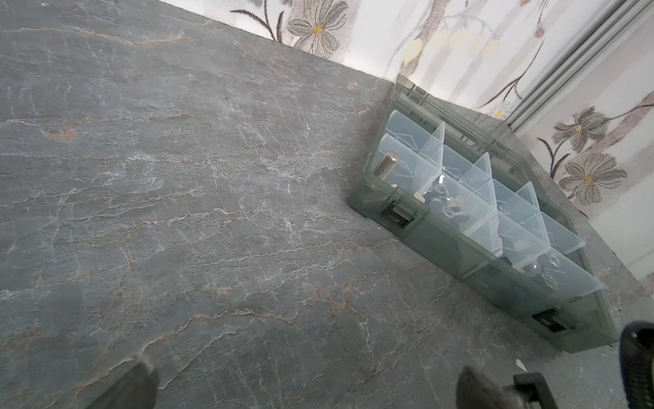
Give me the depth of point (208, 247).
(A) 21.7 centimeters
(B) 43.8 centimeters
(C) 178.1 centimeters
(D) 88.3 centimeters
(A) 21.7 centimeters
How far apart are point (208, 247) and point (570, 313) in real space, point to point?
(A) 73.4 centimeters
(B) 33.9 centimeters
(B) 33.9 centimeters
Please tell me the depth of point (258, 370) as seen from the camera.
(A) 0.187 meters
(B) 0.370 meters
(A) 0.187 meters
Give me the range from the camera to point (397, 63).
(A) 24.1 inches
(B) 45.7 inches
(A) 24.1 inches
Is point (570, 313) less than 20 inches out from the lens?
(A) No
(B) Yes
(B) Yes
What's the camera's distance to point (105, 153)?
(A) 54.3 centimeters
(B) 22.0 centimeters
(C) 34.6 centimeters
(B) 22.0 centimeters
